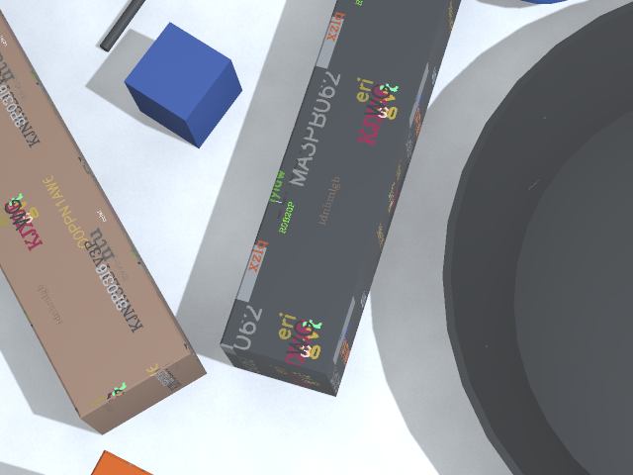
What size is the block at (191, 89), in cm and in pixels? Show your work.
Physical span ≈ 4.2 cm
Edge pixels: (145, 54), (224, 114)
Span in pixels = √((224 − 145)² + (114 − 54)²) = 99 px
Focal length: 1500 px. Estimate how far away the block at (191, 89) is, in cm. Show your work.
Distance = focal length × physical span / span in pixels = 1500 × 4.2 / 99 = 63.6 cm
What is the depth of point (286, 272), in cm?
56.4
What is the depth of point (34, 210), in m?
0.584
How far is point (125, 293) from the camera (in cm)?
57.0
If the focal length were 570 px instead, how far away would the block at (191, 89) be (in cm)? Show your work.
Distance = focal length × physical span / span in pixels = 570 × 4.2 / 99 = 24.2 cm
